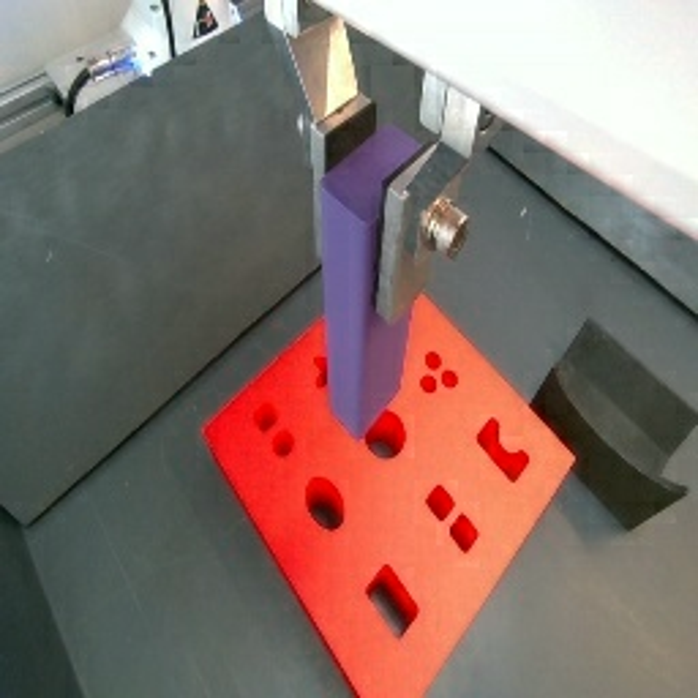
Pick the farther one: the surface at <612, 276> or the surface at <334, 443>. the surface at <612, 276>
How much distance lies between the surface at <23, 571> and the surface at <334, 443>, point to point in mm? approx. 267 mm
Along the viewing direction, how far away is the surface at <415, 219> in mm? approx. 115 mm
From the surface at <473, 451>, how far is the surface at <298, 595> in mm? approx. 168 mm
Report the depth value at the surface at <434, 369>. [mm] approx. 409 mm
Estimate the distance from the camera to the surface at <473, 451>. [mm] approx. 361 mm
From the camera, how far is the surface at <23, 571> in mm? approx. 348 mm
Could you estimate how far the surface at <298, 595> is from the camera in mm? approx. 331 mm
